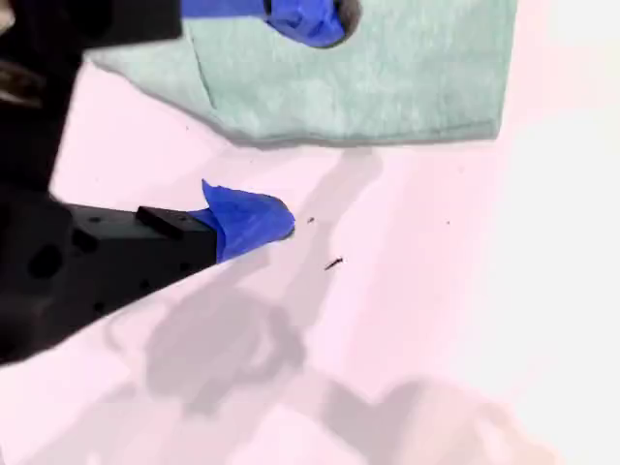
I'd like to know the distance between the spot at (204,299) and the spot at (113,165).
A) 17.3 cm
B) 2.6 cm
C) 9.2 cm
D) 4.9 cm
C
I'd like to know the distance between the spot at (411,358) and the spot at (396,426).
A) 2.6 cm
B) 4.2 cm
A
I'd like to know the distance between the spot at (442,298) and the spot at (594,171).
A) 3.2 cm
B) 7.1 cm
B
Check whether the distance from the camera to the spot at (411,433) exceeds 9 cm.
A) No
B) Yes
B
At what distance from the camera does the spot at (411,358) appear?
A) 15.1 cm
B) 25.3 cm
A
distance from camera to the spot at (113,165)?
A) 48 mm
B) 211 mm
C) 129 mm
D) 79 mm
B
